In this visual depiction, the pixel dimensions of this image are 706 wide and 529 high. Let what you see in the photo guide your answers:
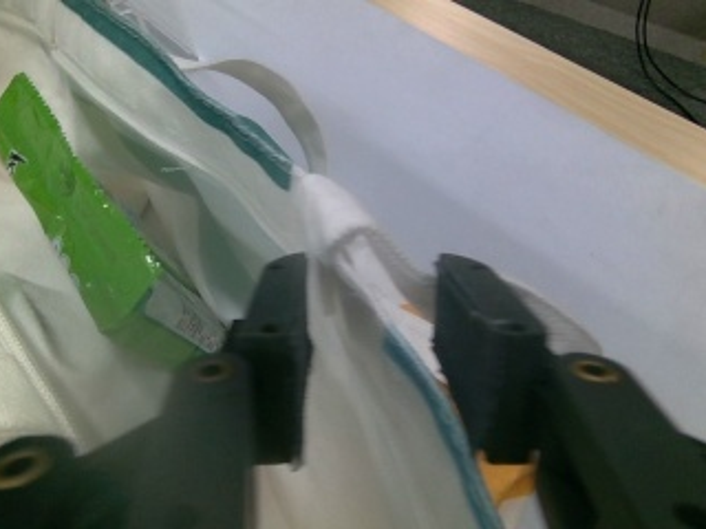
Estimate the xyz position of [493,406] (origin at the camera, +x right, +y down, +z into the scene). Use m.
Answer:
(0.023, 0.023, 0.079)

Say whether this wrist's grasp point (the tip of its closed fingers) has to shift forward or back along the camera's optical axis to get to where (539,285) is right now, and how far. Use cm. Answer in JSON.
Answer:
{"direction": "forward", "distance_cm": 16.3}

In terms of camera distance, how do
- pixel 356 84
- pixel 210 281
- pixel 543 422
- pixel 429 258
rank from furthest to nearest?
pixel 356 84, pixel 429 258, pixel 210 281, pixel 543 422

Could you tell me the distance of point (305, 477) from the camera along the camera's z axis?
215 millimetres

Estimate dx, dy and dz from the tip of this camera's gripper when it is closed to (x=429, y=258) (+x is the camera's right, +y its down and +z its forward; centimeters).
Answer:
(4.2, -1.2, 17.5)

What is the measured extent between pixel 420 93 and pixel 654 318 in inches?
8.36

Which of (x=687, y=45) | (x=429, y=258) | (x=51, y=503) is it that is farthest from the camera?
(x=687, y=45)

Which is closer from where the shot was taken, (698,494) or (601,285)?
(698,494)

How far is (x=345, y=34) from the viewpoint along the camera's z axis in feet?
1.299

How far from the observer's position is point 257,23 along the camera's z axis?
412mm

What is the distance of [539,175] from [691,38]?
134.7 centimetres

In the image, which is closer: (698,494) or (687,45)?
(698,494)

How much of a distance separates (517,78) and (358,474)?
11.89 inches

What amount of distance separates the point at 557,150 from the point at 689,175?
8.0cm

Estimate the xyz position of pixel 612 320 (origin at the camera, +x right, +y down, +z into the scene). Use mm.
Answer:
(138, 30, 262)

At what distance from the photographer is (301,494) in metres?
0.212

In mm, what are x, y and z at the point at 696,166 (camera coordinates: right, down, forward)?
(218, -63, 314)

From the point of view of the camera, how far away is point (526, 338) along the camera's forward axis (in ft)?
0.246

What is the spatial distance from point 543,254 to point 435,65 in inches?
6.94

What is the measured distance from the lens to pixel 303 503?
21.1 centimetres

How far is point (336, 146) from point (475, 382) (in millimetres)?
275

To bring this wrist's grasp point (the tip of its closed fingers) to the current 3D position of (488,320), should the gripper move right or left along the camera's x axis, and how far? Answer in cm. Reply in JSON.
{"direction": "right", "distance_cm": 1.9}

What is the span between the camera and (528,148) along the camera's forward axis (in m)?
0.323

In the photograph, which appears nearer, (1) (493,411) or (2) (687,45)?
(1) (493,411)

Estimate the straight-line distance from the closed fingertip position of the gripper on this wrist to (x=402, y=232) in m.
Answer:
0.189

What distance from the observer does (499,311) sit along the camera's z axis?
0.081m

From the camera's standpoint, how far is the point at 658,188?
301mm
